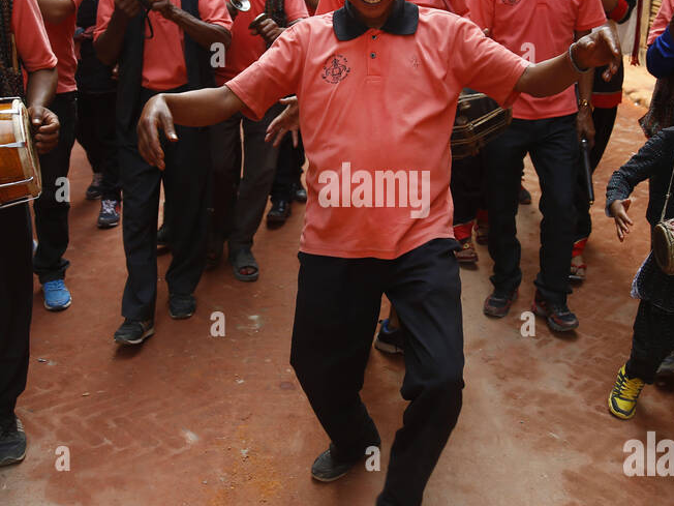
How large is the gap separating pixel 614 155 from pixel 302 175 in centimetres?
318

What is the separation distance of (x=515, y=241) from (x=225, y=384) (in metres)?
1.96

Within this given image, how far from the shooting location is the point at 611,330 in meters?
5.11

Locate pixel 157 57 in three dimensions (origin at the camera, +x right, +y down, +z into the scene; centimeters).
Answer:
(-105, -115, 513)

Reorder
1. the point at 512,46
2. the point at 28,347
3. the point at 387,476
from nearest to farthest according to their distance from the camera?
the point at 387,476 → the point at 28,347 → the point at 512,46

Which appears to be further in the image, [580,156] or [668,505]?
[580,156]

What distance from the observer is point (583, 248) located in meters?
6.07

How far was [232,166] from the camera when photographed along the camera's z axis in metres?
5.84

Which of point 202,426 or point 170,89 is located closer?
point 202,426

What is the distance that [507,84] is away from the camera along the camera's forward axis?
3.11 meters

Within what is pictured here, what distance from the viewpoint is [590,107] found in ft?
19.1

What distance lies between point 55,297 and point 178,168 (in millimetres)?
1128

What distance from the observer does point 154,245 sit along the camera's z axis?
5141mm

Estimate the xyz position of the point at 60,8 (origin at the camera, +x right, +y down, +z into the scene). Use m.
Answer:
(-1.44, -1.28, 4.58)

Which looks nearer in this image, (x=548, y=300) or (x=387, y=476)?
(x=387, y=476)

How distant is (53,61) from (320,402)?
1.88 metres

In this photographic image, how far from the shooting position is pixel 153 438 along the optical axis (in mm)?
4043

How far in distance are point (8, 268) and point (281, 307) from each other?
2.07 meters

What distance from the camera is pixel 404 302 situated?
3.08m

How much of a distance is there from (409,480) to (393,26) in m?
1.62

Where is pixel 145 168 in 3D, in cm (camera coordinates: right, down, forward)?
(-111, -49, 506)

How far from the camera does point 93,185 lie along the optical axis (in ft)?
24.3

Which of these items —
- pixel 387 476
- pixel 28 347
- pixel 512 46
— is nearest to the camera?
pixel 387 476
